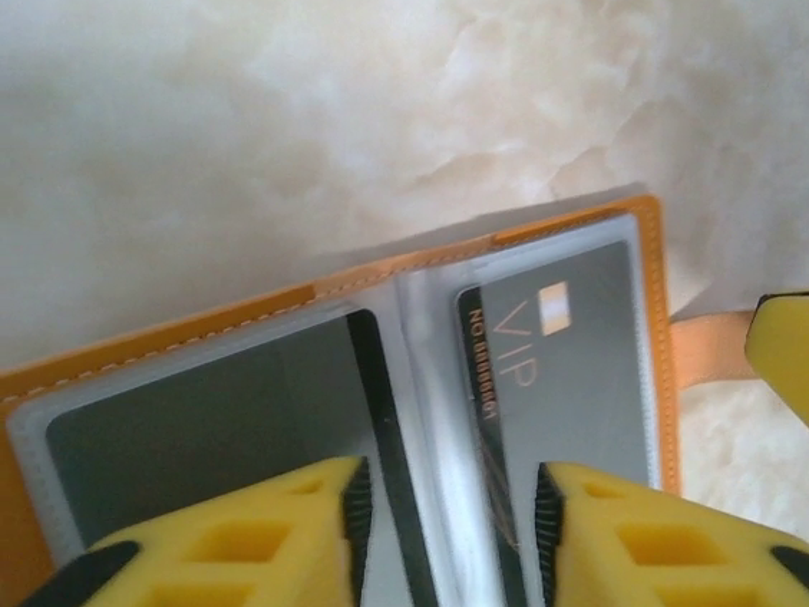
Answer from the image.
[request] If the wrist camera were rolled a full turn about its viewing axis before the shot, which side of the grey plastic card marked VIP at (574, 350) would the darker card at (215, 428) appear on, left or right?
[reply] left
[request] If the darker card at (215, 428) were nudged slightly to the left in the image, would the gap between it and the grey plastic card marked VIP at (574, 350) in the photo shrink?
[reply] no
